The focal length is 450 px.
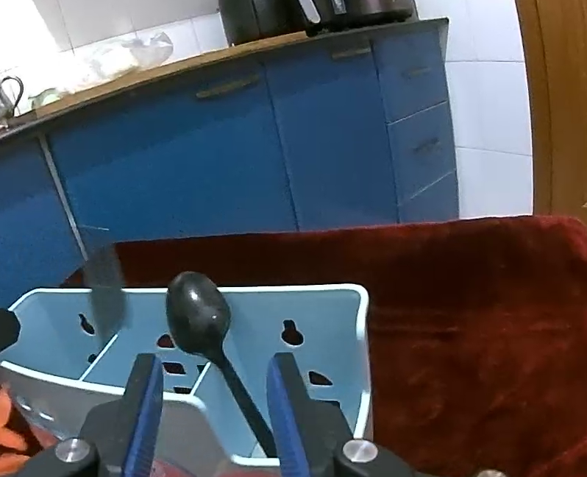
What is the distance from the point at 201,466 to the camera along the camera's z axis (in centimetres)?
16.0

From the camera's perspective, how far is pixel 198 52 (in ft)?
4.302

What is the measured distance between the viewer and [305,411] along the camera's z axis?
9.4cm

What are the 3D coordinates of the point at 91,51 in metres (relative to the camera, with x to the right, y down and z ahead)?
(-0.539, -0.530, 1.085)

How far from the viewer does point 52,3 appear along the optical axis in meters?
0.975

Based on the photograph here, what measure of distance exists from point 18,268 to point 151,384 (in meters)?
0.672

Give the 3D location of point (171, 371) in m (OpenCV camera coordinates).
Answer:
(-0.065, 0.072, 0.230)

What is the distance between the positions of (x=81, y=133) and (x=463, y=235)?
591 mm

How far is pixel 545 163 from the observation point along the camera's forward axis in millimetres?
1254

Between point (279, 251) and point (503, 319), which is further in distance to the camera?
point (279, 251)

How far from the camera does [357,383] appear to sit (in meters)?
0.181

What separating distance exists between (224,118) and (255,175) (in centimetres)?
13.9

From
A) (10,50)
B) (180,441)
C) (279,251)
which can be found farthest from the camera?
(10,50)

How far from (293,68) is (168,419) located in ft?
2.982

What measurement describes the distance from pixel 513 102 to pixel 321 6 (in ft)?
2.178

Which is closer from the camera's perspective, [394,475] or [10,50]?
[394,475]

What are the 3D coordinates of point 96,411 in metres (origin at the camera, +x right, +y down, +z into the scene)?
(-0.042, 0.038, 0.086)

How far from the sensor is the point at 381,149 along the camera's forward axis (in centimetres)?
120.3

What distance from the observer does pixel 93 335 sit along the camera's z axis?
0.235 metres

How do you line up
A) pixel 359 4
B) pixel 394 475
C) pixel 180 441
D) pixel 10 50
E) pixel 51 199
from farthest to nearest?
pixel 359 4 > pixel 10 50 > pixel 51 199 > pixel 180 441 > pixel 394 475

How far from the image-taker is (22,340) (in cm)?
22.0

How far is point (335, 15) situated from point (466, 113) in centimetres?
53.5

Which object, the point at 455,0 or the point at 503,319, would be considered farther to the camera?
the point at 455,0
